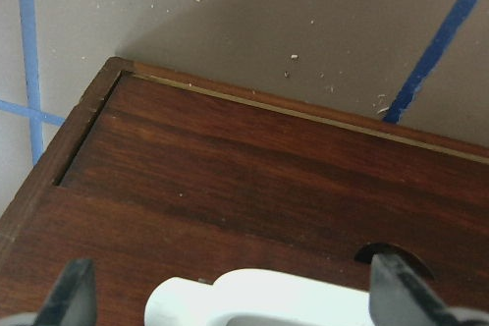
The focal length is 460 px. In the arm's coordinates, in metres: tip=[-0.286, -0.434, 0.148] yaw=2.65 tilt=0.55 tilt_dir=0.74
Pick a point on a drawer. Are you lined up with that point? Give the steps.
Drawer: pixel (269, 178)
Where the gripper would land: (272, 44)
Offset right in the picture: about 0.009 m
Offset up in the picture: about -0.037 m
Picture right, in the arm's axes = (cos(yaw), sin(yaw)) = (cos(2.65), sin(2.65)) = (-0.882, 0.472)
Picture up, in the arm's axes = (-sin(yaw), cos(yaw)) = (-0.472, -0.882)
Move = offset right * picture right + offset up * picture up = 0.009 * (-0.882, 0.472) + (-0.037) * (-0.472, -0.882) = (0.010, 0.037) m
Target = tip + move = (-0.286, -0.434) + (0.010, 0.037) = (-0.276, -0.397) m
Distance to move = sqrt(0.010^2 + 0.037^2) = 0.038 m
Lined up (within 0.02 m)? 0.038 >= 0.02, so no
